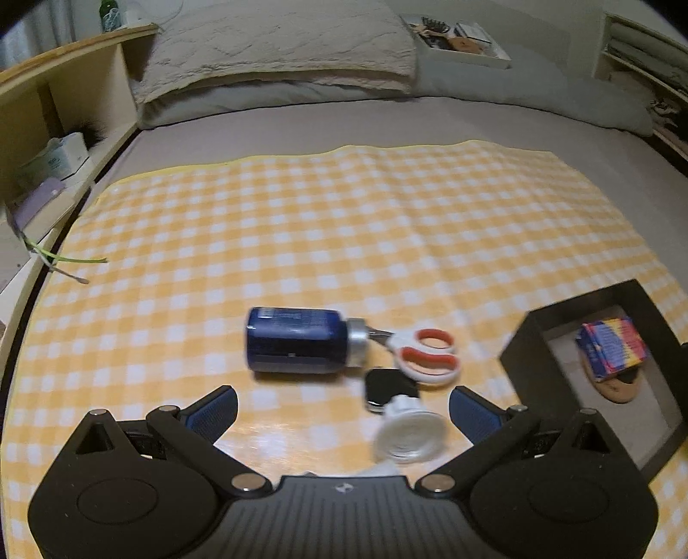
Depth of pixel (301, 290) from the viewer?
A: 32.3 centimeters
B: 21.7 centimeters
A
Does pixel (294, 455) lie farther from the camera than pixel (338, 380)?
A: Yes
B: No
B
How far are pixel (329, 354) and pixel (301, 290) from each other?
A: 10.6 centimeters
B: 16.5 centimeters
A
